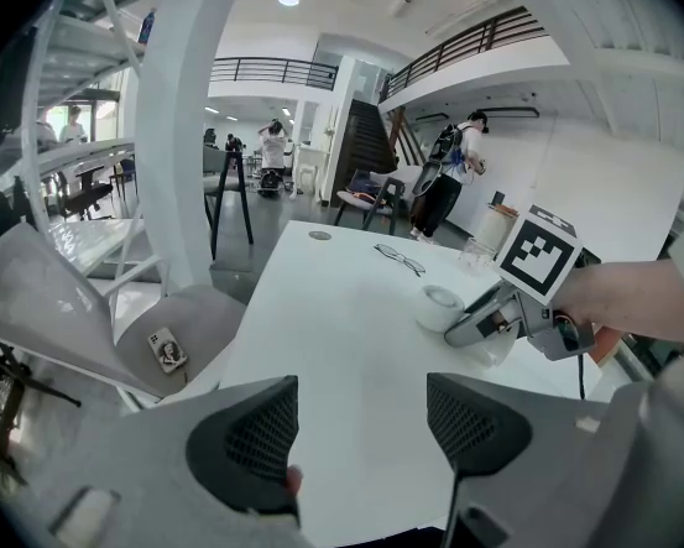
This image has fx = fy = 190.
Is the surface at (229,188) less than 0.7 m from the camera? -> No
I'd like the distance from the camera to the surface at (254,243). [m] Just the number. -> 1.384
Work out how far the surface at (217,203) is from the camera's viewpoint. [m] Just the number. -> 0.943
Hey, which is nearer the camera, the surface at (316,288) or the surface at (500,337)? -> surface at (500,337)
